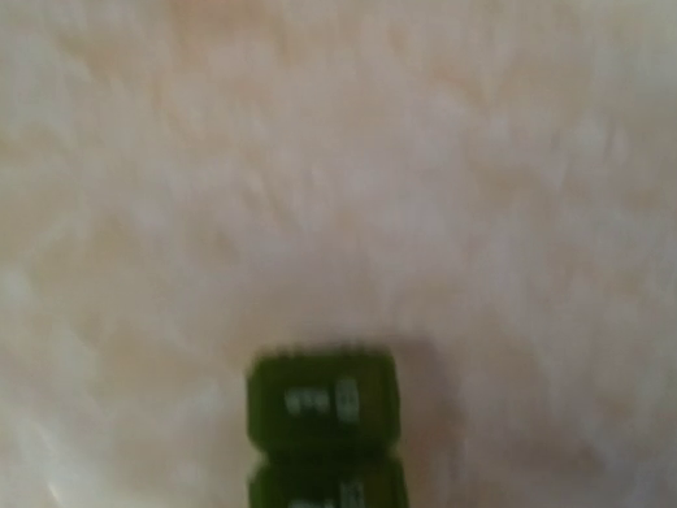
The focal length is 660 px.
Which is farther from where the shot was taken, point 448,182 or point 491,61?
point 491,61

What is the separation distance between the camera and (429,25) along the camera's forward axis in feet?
0.863

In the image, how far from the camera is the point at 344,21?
0.858ft

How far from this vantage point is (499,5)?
270 mm

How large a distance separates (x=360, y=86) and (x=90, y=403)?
0.149 metres

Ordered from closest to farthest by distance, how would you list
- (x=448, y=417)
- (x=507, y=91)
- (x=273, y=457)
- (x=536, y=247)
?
(x=273, y=457), (x=448, y=417), (x=536, y=247), (x=507, y=91)

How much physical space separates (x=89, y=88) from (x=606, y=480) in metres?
0.231

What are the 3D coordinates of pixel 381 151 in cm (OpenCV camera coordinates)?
(1.5, -3.7, 23.8)

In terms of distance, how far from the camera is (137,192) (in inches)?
8.92

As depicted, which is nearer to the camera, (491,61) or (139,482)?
(139,482)

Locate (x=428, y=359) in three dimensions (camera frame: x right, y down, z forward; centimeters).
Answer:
(2.9, 3.4, 20.9)

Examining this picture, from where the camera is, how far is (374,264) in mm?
221

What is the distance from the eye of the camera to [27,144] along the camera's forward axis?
232mm

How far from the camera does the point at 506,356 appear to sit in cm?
21.0

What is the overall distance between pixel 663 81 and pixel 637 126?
0.101 ft

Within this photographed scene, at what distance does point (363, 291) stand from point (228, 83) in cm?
9.7

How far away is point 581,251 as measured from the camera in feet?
0.742

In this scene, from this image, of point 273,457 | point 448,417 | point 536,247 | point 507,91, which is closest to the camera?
point 273,457

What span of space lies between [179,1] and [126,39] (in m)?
0.028

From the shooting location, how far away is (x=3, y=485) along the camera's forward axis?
0.610ft

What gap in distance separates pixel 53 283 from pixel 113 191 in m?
0.038

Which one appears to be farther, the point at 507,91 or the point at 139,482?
the point at 507,91

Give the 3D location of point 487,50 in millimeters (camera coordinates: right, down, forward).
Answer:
(61, -83, 259)
